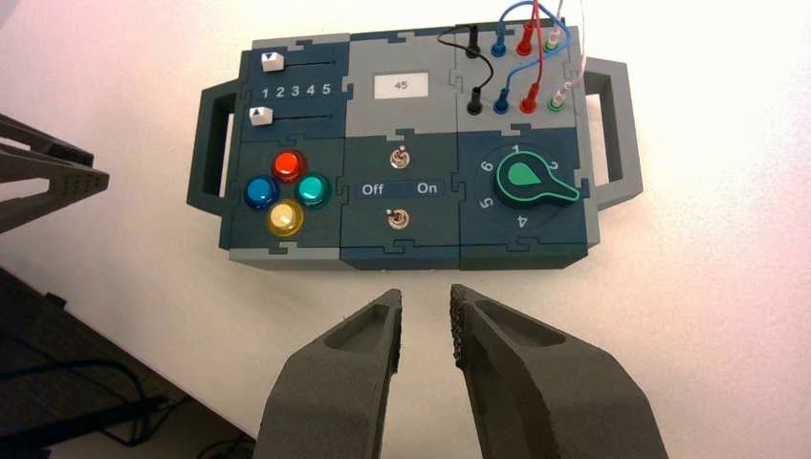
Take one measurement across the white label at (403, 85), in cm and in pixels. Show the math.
Actual size ≈ 4.9 cm
Edge pixels: (374, 87), (428, 84)
Size in pixels = √((428 − 374)² + (87 − 84)²) = 54 px
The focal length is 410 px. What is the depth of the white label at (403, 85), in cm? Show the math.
Depth = focal length × actual size ÷ size in pixels = 410 × 4.9 ÷ 54 = 37.2 cm
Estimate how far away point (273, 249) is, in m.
0.35
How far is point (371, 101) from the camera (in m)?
0.37
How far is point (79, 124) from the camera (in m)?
0.51
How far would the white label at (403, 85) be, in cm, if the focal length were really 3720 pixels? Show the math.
Depth = focal length × actual size ÷ size in pixels = 3720 × 4.9 ÷ 54 = 337.6 cm
